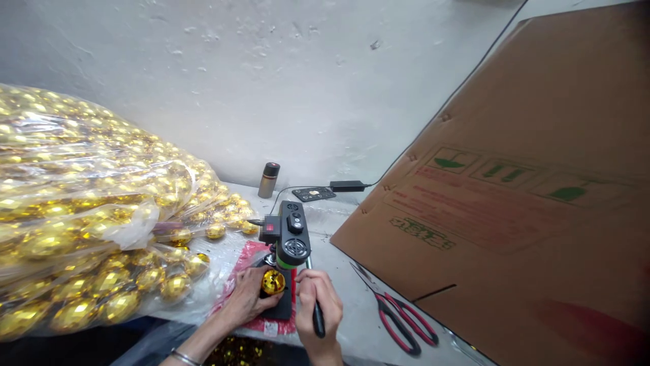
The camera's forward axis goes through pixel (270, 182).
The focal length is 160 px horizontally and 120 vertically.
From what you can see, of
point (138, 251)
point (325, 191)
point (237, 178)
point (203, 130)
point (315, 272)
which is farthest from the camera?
point (237, 178)

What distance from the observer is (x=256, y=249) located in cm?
44.6

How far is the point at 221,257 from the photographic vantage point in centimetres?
42.1

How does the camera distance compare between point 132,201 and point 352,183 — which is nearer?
point 132,201

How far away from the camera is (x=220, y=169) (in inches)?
33.35

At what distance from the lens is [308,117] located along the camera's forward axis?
60.5 centimetres

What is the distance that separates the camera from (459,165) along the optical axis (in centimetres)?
27.7

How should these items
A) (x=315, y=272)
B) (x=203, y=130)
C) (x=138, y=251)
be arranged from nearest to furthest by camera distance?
(x=315, y=272) < (x=138, y=251) < (x=203, y=130)

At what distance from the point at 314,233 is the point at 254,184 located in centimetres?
44.8

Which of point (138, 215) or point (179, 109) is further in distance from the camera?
point (179, 109)

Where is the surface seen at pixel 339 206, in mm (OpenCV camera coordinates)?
(234, 107, 538)

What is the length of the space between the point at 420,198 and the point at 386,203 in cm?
6.3

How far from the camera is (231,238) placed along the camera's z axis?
48.2cm

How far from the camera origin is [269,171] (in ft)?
2.068

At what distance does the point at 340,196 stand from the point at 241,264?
1.852ft

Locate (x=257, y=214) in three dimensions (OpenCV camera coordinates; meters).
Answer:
(-0.045, 0.144, 0.541)

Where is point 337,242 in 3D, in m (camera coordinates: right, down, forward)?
(0.212, 0.252, 0.506)

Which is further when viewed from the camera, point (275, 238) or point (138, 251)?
point (138, 251)

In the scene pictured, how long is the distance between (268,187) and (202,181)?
0.270 m

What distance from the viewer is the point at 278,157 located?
0.739 m

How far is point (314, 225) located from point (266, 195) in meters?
0.254

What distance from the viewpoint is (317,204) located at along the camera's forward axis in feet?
1.710

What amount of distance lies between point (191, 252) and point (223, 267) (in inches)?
4.02
